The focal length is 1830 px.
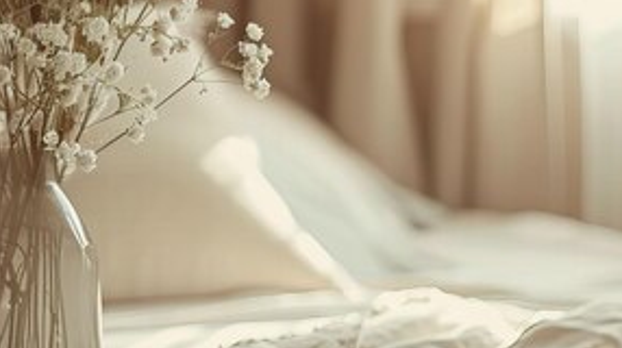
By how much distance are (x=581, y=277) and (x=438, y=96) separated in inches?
40.1

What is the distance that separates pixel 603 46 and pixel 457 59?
29 centimetres

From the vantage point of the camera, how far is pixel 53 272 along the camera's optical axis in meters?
1.35

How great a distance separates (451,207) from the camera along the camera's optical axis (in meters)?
3.45

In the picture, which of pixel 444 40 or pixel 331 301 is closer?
pixel 331 301

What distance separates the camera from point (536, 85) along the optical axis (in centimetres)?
339

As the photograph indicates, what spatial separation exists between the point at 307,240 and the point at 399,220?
496mm

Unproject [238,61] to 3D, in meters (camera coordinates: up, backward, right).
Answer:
(0.21, -3.48, -0.14)

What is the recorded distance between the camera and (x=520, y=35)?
337 centimetres

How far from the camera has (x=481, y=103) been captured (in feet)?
11.3

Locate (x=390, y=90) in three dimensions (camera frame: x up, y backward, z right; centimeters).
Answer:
(16, -348, 15)

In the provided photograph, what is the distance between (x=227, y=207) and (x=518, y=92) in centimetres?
114

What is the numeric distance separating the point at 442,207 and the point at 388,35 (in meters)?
0.36

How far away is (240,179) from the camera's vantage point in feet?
8.06

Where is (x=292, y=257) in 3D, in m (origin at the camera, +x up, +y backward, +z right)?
(-0.11, -2.38, -0.02)

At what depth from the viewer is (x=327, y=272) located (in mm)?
2390

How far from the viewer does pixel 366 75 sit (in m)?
3.48

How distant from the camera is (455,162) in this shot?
136 inches

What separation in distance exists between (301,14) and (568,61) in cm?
57

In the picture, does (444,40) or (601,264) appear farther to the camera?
(444,40)

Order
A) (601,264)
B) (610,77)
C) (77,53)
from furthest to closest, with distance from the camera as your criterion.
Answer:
(610,77), (601,264), (77,53)

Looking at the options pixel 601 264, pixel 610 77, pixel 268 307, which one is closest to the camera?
pixel 268 307
